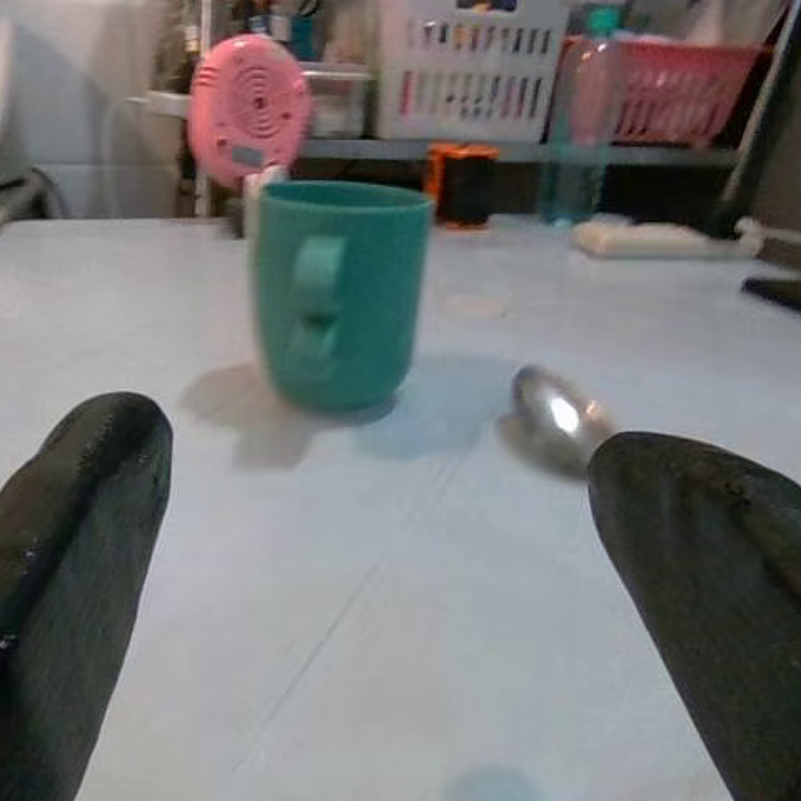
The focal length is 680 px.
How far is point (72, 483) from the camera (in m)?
0.07
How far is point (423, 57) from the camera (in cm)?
75.2
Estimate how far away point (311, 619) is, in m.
0.19
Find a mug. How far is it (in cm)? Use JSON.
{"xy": [339, 292], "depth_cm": 26.3}
